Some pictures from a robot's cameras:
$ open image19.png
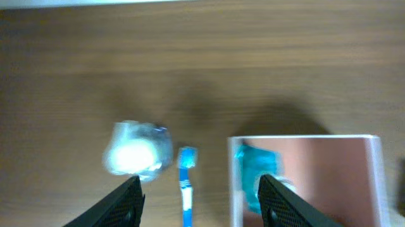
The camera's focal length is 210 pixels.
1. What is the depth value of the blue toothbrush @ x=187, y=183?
14.6 in
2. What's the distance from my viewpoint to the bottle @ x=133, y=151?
9.5 in
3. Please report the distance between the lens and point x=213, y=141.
15.1 in
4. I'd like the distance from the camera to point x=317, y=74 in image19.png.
15.2 in
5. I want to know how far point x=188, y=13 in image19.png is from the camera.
16.3 in
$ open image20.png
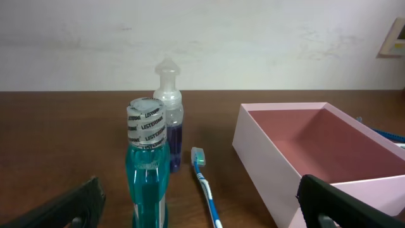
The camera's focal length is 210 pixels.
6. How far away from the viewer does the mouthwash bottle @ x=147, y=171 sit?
6.3 in
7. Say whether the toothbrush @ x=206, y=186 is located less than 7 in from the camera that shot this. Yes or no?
No
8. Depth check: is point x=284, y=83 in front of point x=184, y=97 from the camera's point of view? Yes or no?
No
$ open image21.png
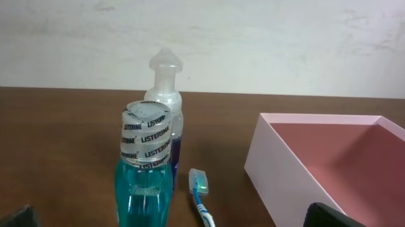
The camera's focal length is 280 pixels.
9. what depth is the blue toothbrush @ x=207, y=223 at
12.1 in
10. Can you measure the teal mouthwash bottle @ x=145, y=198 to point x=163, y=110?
2.1 in
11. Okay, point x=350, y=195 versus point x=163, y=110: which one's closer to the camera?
Point x=163, y=110
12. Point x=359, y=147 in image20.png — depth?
13.8 in
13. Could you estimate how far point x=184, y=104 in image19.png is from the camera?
15.5 in
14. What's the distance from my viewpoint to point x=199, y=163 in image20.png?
13.7 in
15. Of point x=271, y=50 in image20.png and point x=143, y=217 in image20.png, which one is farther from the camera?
Point x=271, y=50 in image20.png
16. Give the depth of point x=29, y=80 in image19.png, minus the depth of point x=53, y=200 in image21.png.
4.3 in
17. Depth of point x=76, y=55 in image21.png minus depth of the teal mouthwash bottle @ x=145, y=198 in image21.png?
15.4 in
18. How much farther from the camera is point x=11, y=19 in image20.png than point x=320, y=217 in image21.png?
14.5 in
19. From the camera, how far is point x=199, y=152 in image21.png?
17.4 in
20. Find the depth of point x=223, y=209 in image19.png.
14.5 in
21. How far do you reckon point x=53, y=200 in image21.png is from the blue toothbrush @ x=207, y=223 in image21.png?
7.1 in
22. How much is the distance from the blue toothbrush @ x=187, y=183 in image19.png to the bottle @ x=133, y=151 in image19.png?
6.3 in
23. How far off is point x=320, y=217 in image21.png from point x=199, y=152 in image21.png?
14.0 in
